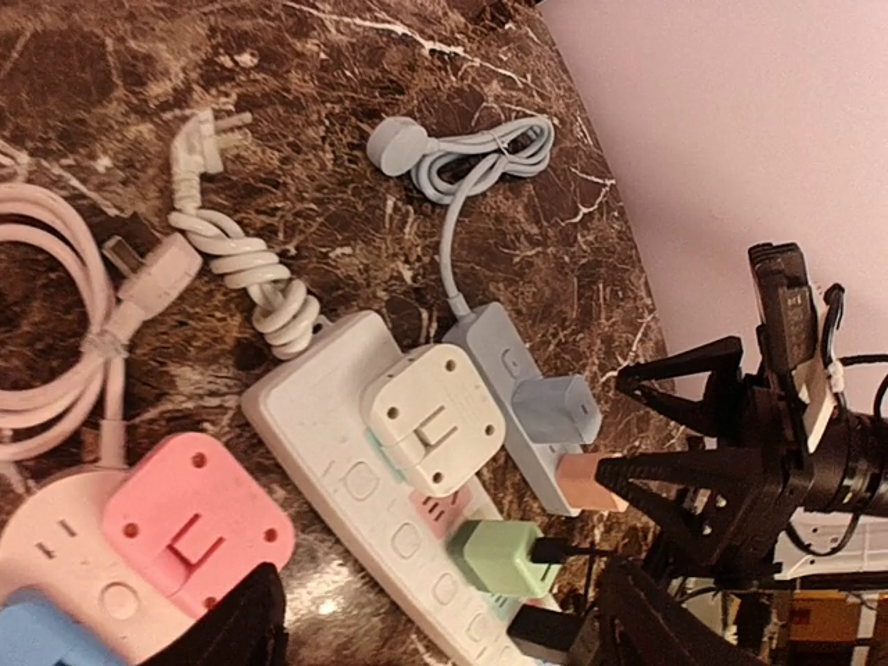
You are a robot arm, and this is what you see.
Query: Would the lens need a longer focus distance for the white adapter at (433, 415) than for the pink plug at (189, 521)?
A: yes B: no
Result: A
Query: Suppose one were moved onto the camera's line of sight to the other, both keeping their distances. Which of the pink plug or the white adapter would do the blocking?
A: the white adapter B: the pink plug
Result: B
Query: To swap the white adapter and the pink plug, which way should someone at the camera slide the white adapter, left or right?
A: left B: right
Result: A
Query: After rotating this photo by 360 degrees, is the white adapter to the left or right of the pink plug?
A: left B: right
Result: B
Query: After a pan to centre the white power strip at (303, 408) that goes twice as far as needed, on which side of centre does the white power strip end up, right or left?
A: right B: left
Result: A
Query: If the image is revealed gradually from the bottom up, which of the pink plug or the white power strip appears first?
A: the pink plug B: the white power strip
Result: A
